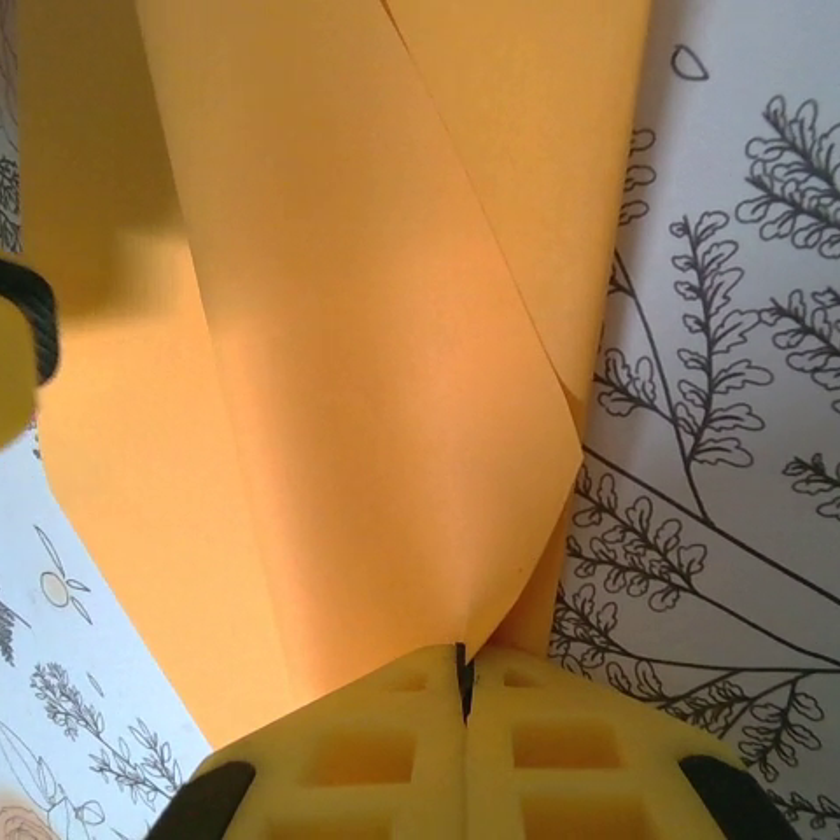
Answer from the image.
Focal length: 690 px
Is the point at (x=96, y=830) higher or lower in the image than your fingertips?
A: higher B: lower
B
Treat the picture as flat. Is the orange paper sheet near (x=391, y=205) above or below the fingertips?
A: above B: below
A
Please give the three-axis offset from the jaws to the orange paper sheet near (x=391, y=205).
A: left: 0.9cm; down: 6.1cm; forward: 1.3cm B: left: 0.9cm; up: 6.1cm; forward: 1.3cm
B
